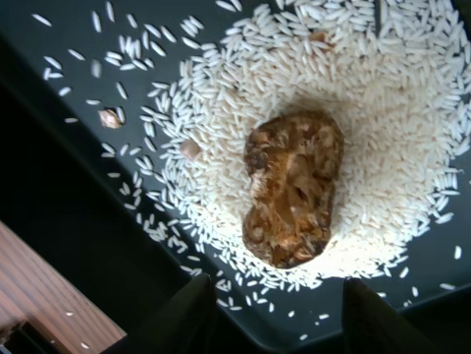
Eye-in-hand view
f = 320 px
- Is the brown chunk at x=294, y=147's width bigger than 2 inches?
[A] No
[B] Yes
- [A] No
